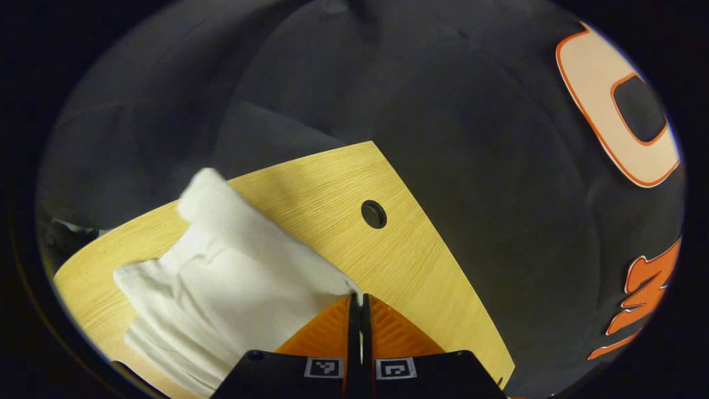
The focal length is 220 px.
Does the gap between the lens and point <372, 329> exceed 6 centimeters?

yes

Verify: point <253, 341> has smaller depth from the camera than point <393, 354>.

no

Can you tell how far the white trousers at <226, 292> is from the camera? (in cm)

16.0

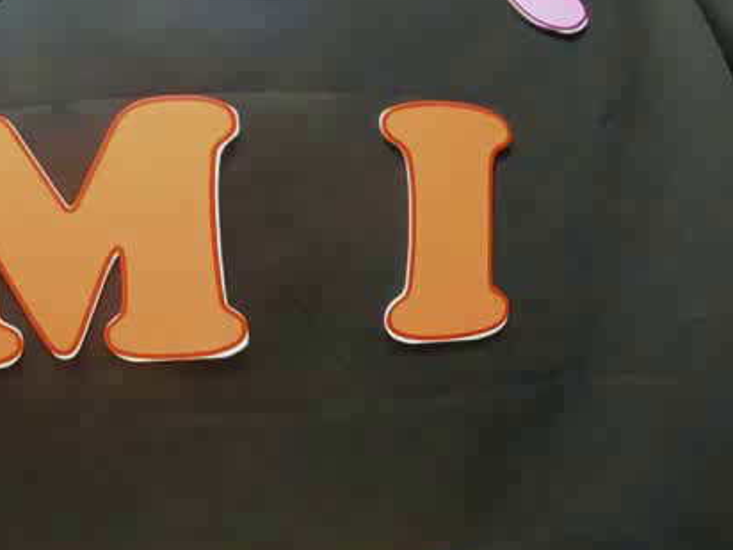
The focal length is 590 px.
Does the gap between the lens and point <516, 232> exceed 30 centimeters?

yes

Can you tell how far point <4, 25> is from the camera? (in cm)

51.3

